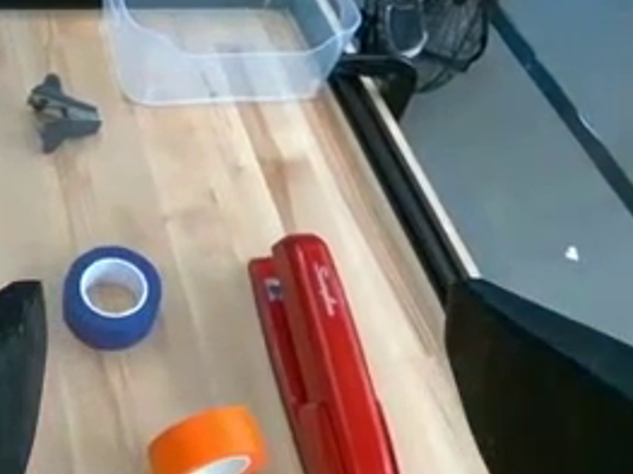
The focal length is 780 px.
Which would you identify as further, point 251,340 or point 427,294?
point 427,294

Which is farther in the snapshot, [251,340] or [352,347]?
[251,340]

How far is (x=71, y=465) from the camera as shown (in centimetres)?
43.0

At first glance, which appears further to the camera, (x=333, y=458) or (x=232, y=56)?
(x=232, y=56)

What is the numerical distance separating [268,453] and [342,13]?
14.57 inches

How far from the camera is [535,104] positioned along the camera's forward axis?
2403 millimetres

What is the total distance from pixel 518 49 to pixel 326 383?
2.297 meters

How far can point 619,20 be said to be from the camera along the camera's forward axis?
2.875 metres

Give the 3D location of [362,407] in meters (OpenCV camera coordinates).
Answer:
(0.023, 0.095, 0.457)

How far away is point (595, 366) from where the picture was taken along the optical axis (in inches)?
3.29

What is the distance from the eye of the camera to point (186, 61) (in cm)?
59.9

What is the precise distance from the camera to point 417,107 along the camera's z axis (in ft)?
7.268

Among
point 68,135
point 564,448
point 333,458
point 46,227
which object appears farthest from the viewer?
point 68,135

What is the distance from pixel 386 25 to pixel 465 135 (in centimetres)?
44.1

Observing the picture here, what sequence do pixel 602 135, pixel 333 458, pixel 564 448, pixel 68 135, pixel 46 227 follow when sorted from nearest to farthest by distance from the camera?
pixel 564 448
pixel 333 458
pixel 46 227
pixel 68 135
pixel 602 135

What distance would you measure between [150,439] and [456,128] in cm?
186.3

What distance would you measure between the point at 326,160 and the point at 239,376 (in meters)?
0.218

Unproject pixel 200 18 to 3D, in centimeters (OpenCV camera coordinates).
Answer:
(-10.8, -20.5, 70.9)

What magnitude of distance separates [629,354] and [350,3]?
1.985ft

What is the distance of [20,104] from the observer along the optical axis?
576 millimetres

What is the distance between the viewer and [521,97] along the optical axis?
2396mm

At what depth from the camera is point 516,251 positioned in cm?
198.3

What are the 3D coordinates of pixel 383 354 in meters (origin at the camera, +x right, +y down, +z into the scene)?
(0.042, 0.079, 0.547)
